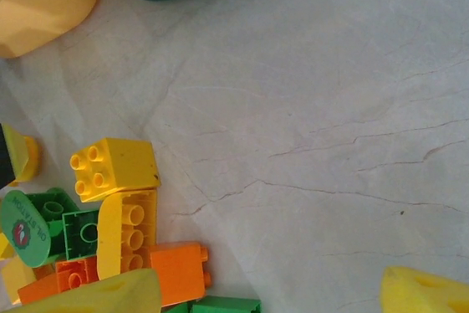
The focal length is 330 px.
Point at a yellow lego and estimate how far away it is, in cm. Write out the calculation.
Location: (112, 166)
Edge pixels: (107, 138), (119, 191)
Apparent span = sqrt((119 - 107)^2 + (191 - 138)^2) = 54 px
Actual span ≈ 3.2 cm
Depth = focal length * actual span / apparent span = 330 * 3.2 / 54 = 19.6 cm
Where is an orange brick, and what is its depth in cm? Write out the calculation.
Location: (177, 262)
Edge pixels: (177, 243), (186, 301)
Apparent span = sqrt((186 - 177)^2 + (301 - 243)^2) = 59 px
Actual span ≈ 3.3 cm
Depth = focal length * actual span / apparent span = 330 * 3.3 / 59 = 18.5 cm
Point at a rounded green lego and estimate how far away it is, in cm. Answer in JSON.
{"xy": [25, 227], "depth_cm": 23.1}
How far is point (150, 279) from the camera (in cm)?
8.7
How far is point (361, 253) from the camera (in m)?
0.17
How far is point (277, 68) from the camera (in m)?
0.19
